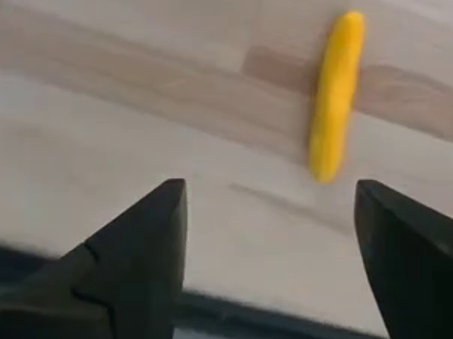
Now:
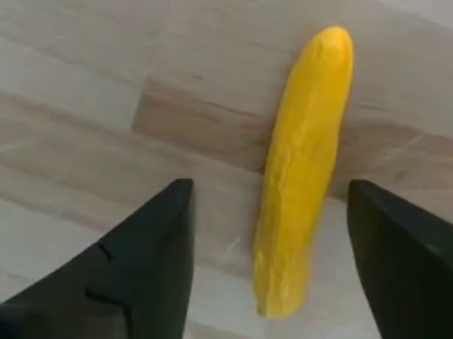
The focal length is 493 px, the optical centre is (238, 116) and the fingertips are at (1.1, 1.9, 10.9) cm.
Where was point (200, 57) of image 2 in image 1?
[279, 30]
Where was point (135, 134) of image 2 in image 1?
[242, 75]
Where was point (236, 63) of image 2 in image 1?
[299, 33]
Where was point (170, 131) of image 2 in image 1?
[261, 72]
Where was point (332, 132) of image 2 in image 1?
[354, 74]
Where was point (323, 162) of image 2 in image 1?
[349, 92]
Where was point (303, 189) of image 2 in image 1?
[339, 108]
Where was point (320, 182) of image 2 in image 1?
[348, 103]
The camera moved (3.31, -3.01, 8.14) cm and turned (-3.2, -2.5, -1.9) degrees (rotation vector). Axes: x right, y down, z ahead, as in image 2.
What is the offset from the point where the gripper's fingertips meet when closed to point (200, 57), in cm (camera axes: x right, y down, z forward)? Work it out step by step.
Match in image 1: (279, 30)
Lens distortion: small
With the camera's turn undone = (279, 30) rotated by (3.2, 2.5, 1.9) degrees = (305, 3)
Shift in x = 305 - 200 = 105 px
Pixels from centre = 305 - 238 = 67 px
Depth = (focal length * move right - pixels from centre * move ahead) / shift = (493 * 3.31 - 67 * 8.14) / 105 = (1631.83 - 545.38) / 105 = 1086.45 / 105 = 10.3 cm
Right of the camera = (x - centre x) * depth / focal length = (200 - 238) * 10.3 / 493 = -0.8 cm
Down from the camera = (y - centre y) * depth / focal length = (57 - 116) * 10.3 / 493 = -1.2 cm
Offset = (right, down, depth) - fingertips = (-0.8, -1.2, 10.3) - (1.1, 1.9, 10.9) = (-1.9, -3.1, -0.6) cm
Between the fingers? no
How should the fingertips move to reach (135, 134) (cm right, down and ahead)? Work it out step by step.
Match in image 1: (242, 75)
Lens distortion: small
With the camera's turn undone = (242, 75) rotated by (3.2, 2.5, 1.9) degrees = (265, 48)
Shift in x = 265 - 135 = 130 px
Pixels from centre = 265 - 238 = 27 px
Depth = (focal length * move right - pixels from centre * move ahead) / shift = (493 * 3.31 - 27 * 8.14) / 130 = (1631.83 - 219.78) / 130 = 1412.05 / 130 = 10.9 cm
Right of the camera = (x - centre x) * depth / focal length = (135 - 238) * 10.9 / 493 = -2.3 cm
Down from the camera = (y - centre y) * depth / focal length = (134 - 116) * 10.9 / 493 = 0.4 cm
Offset = (right, down, depth) - fingertips = (-2.3, 0.4, 10.9) - (1.1, 1.9, 10.9) = (-3.4, -1.5, 0.0) cm
Between the fingers? maybe
